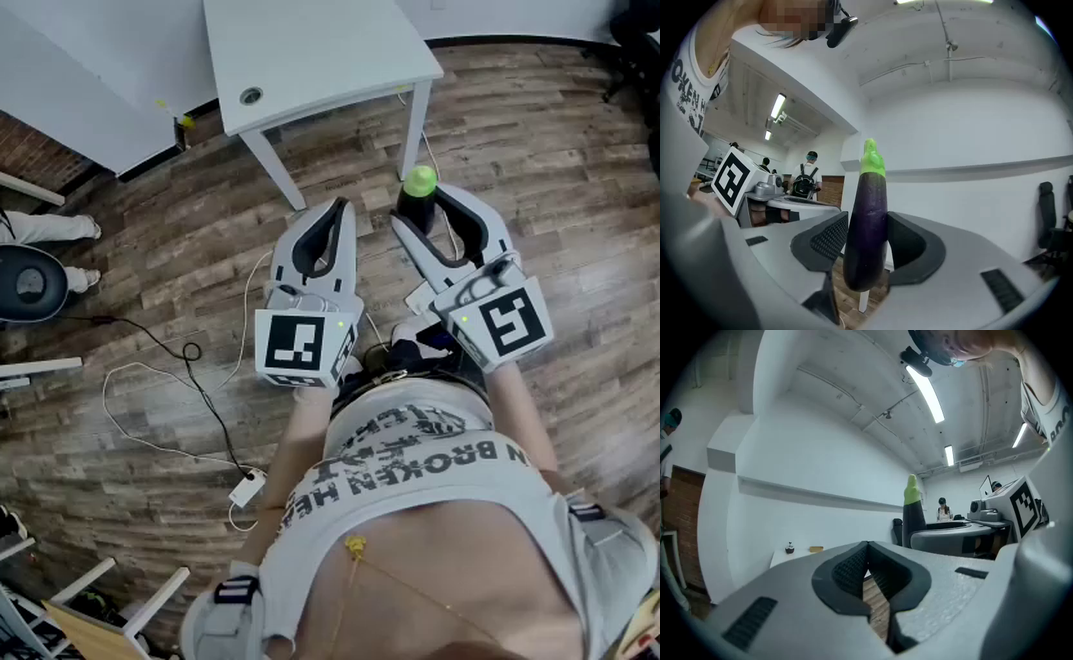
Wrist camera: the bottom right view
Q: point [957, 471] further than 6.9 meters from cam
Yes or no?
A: No.
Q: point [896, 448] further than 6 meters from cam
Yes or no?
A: No.
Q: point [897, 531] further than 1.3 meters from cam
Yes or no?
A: Yes.
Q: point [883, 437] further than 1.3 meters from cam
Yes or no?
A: Yes.
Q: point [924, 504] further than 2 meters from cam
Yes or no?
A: Yes.
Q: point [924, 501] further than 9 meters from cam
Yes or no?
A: No.
